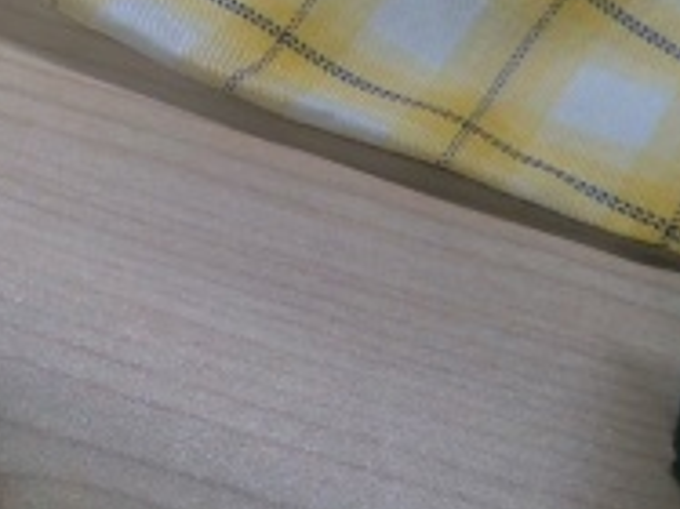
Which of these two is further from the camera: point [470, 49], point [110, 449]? Seen from the camera, of point [470, 49] and point [110, 449] the further one is point [470, 49].
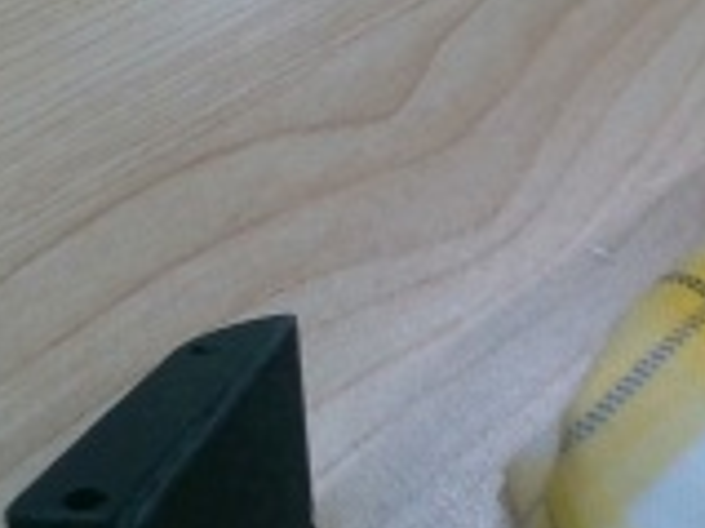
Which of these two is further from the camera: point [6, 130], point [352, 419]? Seen from the camera, of point [6, 130] and point [352, 419] the further one is point [6, 130].
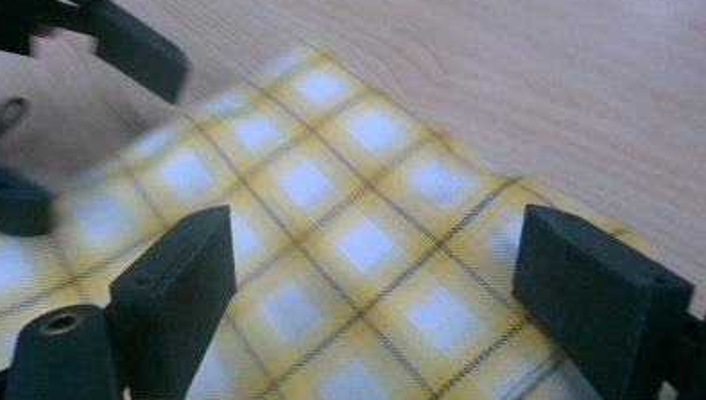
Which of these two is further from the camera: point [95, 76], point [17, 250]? Seen from the camera, of point [95, 76] and point [17, 250] the further one is point [95, 76].
